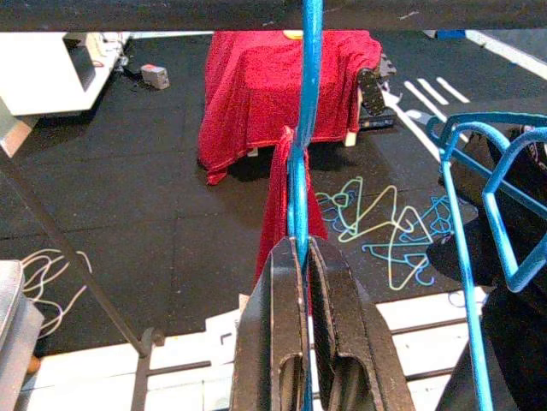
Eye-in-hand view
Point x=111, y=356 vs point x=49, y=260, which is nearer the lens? point x=111, y=356
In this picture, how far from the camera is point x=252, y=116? 1222 millimeters
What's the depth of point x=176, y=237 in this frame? 1222 millimeters
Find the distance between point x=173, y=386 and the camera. 860 millimeters
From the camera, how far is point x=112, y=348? 932 millimeters
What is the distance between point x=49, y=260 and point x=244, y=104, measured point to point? 837 millimeters
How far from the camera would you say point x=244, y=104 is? 1226 millimeters
